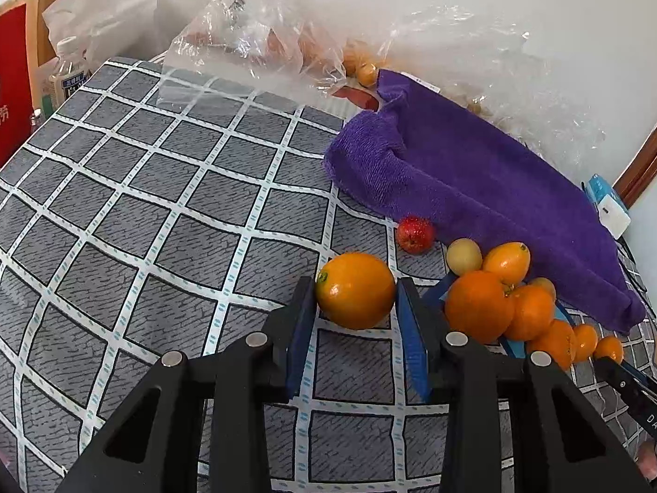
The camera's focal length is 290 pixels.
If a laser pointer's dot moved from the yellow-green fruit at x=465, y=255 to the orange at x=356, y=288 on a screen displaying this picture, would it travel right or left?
left
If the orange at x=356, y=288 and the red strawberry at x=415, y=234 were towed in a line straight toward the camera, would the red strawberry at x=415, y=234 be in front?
no
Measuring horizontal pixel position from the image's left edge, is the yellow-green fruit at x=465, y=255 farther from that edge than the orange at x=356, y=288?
yes
